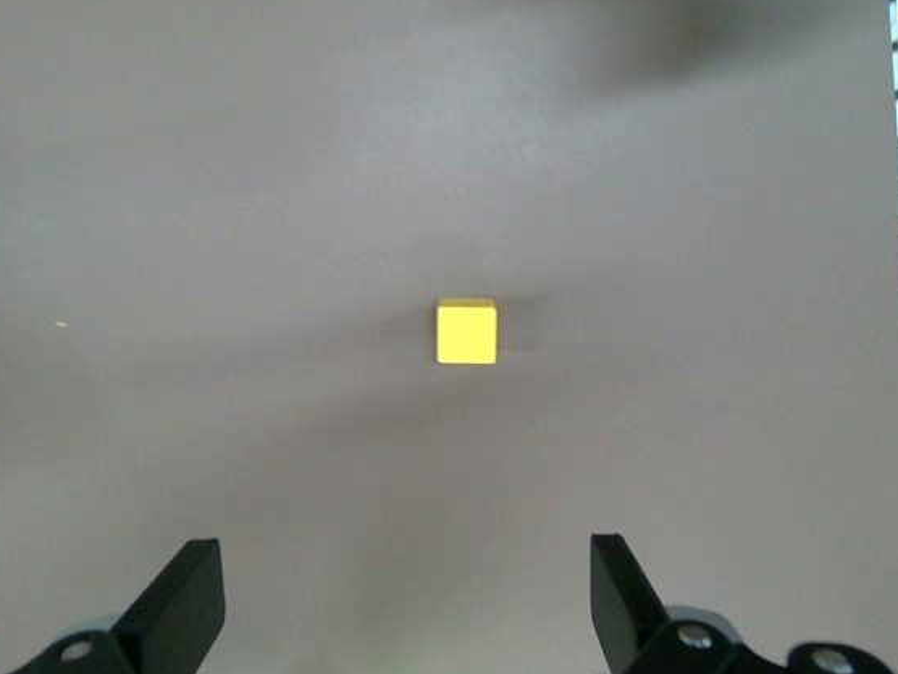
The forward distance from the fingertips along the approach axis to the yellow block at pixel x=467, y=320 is 37.4 cm.
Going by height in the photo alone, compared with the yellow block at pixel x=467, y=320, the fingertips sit lower.
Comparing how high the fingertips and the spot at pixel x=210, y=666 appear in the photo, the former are higher.
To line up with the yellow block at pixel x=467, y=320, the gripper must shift right.
